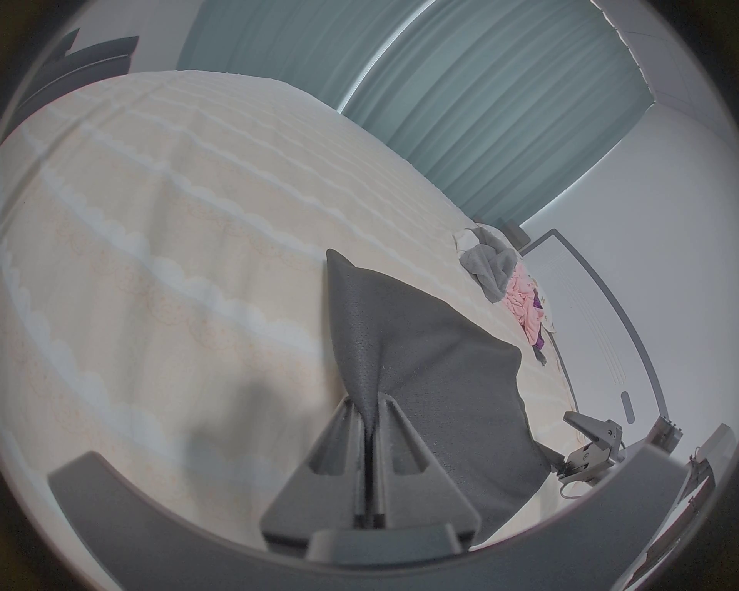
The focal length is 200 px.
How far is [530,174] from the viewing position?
1120 millimetres

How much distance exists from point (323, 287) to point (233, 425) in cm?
10.9

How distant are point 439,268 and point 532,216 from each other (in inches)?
69.61

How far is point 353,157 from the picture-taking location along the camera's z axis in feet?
1.310

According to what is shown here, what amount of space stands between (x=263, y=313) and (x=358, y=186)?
0.930 ft

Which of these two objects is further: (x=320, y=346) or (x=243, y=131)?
(x=243, y=131)

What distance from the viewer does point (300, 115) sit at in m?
0.398

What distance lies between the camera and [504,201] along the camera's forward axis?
1.352 m

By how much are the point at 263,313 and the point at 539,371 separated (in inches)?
26.26

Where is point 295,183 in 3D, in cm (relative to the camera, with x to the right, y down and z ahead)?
(-8.6, -13.1, 20.6)

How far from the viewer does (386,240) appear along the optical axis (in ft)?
0.847

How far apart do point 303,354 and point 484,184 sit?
1739 mm

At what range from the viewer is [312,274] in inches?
6.04

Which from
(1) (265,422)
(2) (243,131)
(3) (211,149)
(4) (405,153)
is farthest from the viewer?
(4) (405,153)

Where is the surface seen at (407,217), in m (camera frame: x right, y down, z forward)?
(0.073, -0.148, 0.365)

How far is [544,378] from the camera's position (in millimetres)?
452

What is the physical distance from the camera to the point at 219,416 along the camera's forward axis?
0.071 metres

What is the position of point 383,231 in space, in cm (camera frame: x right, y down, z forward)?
(1.9, -8.9, 26.8)

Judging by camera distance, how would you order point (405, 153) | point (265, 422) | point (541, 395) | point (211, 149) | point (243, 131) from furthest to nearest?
point (405, 153)
point (541, 395)
point (243, 131)
point (211, 149)
point (265, 422)

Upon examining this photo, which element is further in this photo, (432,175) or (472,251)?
(432,175)

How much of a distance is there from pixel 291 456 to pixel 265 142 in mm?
344

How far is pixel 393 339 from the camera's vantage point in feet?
0.478
